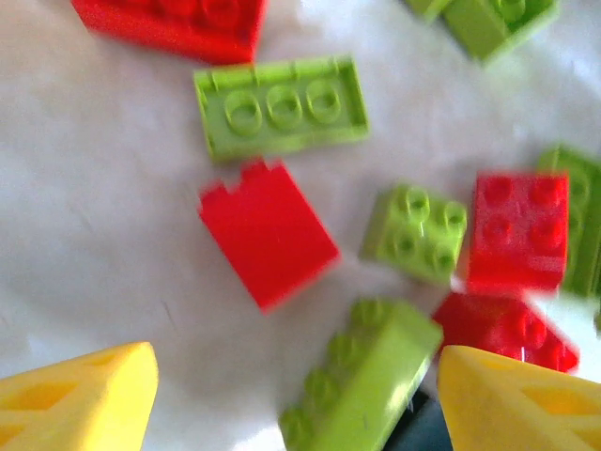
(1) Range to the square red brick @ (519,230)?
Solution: 0.140 m
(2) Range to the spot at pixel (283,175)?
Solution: 0.120 m
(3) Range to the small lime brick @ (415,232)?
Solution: 0.138 m
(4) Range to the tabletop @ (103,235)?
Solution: 0.138 m
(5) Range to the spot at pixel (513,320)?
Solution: 0.120 m
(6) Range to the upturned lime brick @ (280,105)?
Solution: 0.144 m
